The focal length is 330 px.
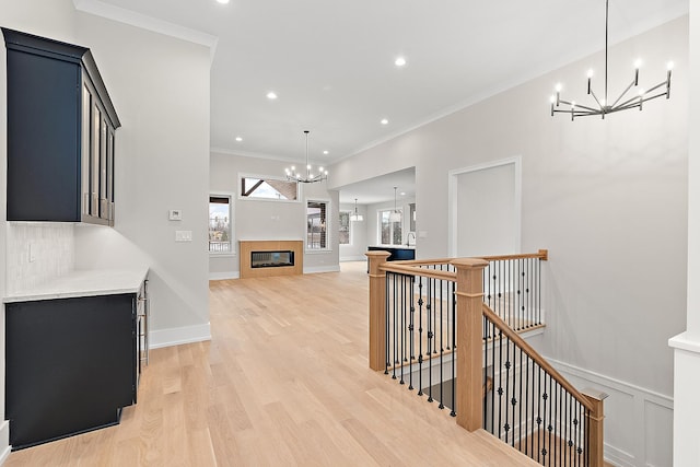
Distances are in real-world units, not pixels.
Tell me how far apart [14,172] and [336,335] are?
10.1 ft

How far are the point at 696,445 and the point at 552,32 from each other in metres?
3.96

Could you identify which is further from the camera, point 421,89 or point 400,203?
point 400,203

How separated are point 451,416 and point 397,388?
484 millimetres

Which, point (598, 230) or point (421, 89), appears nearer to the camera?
point (598, 230)

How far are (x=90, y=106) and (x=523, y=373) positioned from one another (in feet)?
18.5

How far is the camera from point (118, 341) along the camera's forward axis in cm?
206

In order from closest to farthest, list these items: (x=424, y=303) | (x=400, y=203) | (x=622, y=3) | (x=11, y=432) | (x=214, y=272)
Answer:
(x=11, y=432), (x=622, y=3), (x=424, y=303), (x=214, y=272), (x=400, y=203)

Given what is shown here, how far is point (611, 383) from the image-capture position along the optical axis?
12.4 ft

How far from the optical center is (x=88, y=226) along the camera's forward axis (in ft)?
10.2

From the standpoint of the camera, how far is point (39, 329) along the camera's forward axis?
1.85 meters

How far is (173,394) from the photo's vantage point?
2457 mm

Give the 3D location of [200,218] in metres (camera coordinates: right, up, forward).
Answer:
(-1.66, 0.17, 3.64)

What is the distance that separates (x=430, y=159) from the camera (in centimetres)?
619

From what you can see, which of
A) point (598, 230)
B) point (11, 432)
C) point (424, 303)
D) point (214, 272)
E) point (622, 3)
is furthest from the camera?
point (214, 272)

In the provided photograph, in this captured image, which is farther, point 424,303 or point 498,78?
point 424,303

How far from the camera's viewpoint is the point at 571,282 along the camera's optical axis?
4117mm

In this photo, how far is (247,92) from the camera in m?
5.16

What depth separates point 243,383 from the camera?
2637mm

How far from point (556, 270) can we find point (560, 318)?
0.62 m

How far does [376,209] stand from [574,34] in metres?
11.9

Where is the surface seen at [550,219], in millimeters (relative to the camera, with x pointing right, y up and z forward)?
(2640, 187, 4309)

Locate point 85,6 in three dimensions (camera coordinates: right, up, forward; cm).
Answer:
(-250, 216, 310)
